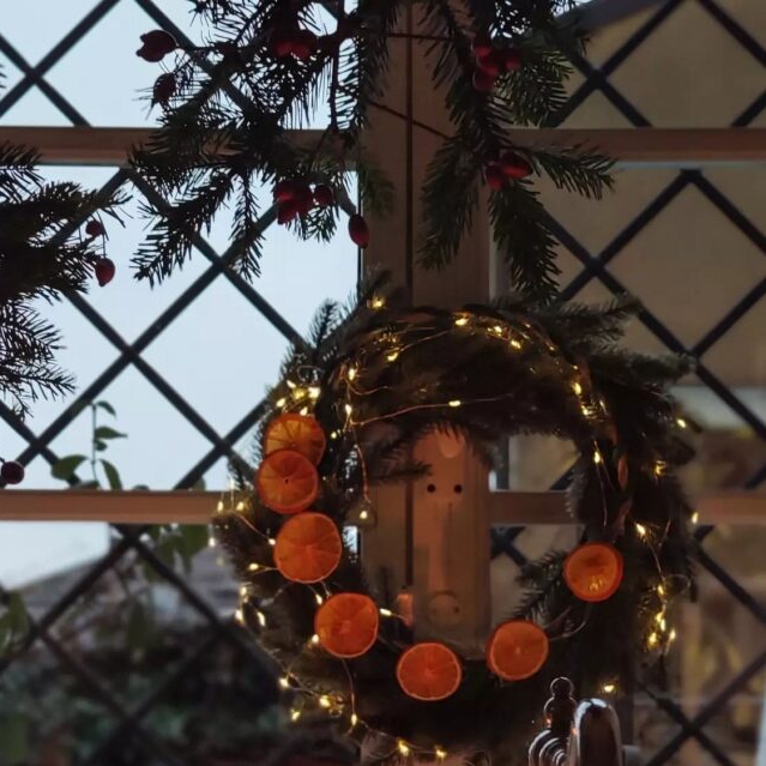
Side to side, the width of the christmas wreath at (371,445) is about 0.40 metres.
The camera is separated from the christmas wreath at (371,445) by 1.91 metres.
